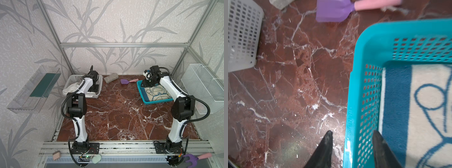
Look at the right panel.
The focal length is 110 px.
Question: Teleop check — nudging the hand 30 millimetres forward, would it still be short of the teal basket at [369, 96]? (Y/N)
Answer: Y

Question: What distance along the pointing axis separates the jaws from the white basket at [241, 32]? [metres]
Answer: 0.272 metres

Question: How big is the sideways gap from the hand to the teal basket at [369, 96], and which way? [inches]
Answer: right: 1.2 inches

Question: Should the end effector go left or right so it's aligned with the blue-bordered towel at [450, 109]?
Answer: right

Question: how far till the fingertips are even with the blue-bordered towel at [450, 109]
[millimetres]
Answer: 73 millimetres

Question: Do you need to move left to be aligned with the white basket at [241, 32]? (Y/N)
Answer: Y

